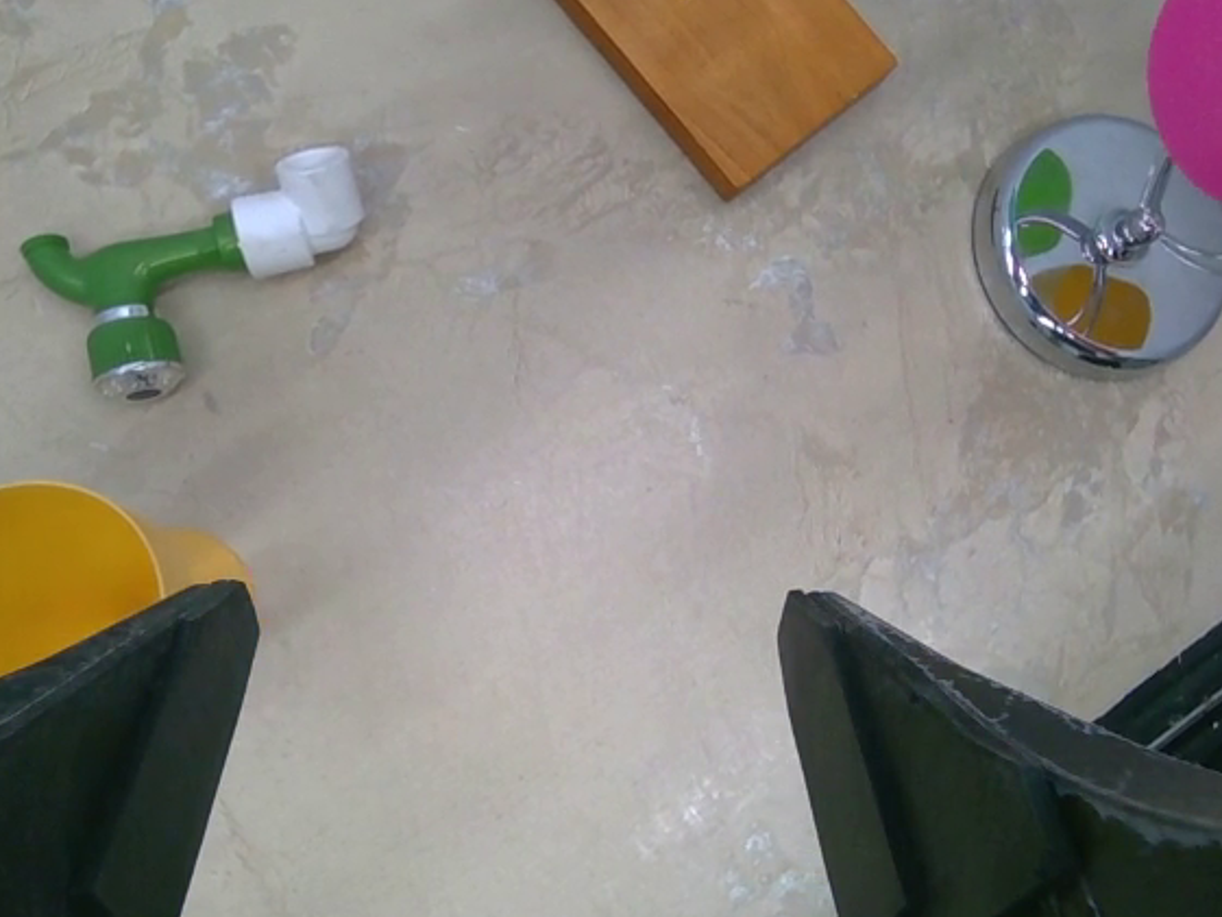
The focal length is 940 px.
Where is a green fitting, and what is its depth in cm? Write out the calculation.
Location: (116, 279)
Edge pixels: (130, 240), (149, 400)
Span in the image = √((149 − 130)² + (400 − 240)²) = 161 px
Real span ≈ 7.3 cm
Distance from the camera = focal length × real span ÷ span in the image = 940 × 7.3 ÷ 161 = 42.6 cm
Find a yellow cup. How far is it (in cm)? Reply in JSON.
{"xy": [31, 563], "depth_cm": 30.6}
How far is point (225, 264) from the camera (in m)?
0.432
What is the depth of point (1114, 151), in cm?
50.6
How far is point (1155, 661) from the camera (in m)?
0.492
